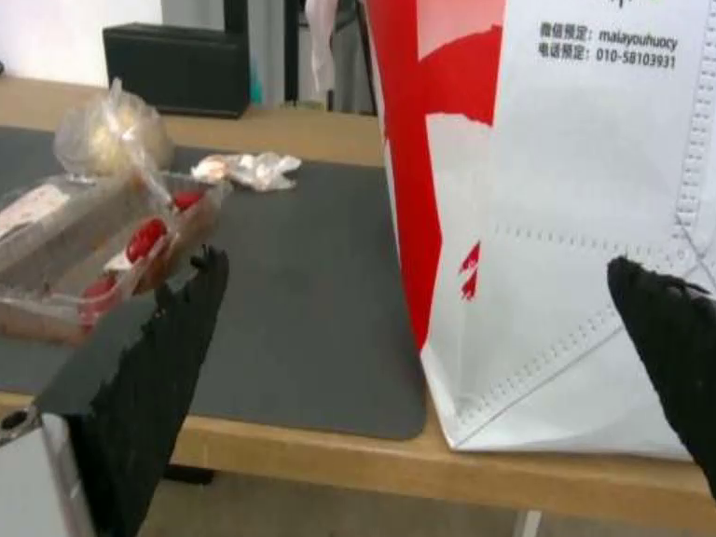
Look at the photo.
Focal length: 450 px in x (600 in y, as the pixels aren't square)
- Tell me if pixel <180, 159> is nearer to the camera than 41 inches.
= Yes
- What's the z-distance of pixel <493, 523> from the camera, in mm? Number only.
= 1186
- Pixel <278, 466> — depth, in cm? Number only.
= 26.3
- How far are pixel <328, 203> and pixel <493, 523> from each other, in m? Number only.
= 0.960
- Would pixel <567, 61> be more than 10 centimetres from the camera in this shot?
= Yes
